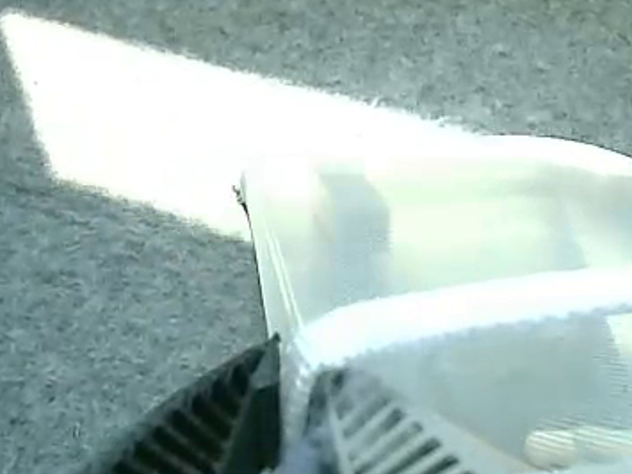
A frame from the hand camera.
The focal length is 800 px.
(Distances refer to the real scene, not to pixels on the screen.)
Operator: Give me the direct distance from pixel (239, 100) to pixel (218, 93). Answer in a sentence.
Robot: They're about 0.9cm apart.
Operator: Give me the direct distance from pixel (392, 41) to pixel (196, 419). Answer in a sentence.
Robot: They're about 25.1cm apart.
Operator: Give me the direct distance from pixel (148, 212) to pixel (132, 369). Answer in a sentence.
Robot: They're about 5.9cm apart.
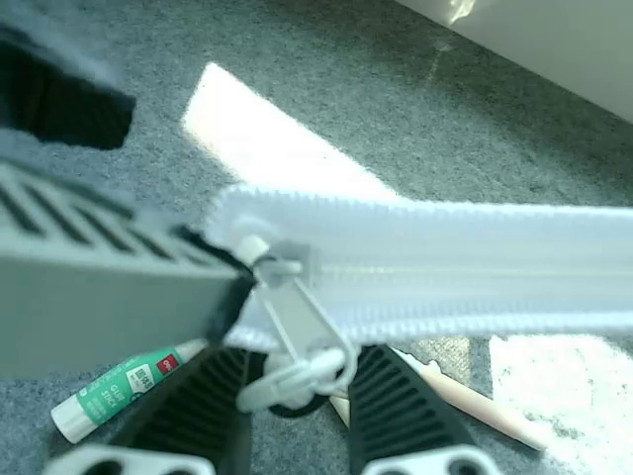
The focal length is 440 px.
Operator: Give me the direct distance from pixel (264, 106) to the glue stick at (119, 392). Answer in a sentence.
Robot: They're about 24.5cm apart.
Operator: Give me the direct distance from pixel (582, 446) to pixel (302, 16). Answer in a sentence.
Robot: They're about 43.4cm apart.
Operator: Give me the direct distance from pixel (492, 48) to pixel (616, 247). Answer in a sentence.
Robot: They're about 39.8cm apart.
